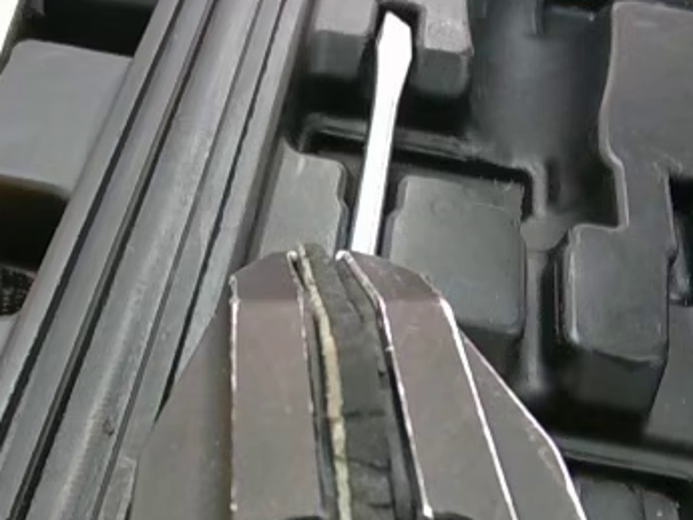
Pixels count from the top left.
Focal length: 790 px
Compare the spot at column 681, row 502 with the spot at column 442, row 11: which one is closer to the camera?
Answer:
the spot at column 681, row 502
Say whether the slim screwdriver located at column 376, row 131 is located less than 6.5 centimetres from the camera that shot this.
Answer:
no
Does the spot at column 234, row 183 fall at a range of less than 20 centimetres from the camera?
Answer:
yes
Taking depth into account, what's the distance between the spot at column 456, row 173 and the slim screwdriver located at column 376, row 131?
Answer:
1.9 centimetres
